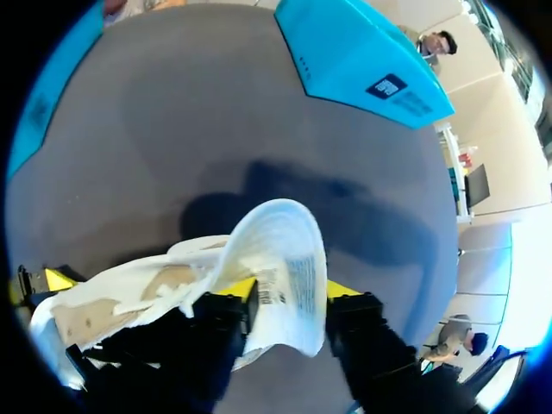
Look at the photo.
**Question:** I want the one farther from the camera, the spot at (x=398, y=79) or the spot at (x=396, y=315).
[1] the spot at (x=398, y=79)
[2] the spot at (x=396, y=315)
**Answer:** 2

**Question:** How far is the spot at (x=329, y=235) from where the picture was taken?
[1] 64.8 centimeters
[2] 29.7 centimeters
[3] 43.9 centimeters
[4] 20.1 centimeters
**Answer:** 4

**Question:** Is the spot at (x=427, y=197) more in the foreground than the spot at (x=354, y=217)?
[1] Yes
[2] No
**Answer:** 2

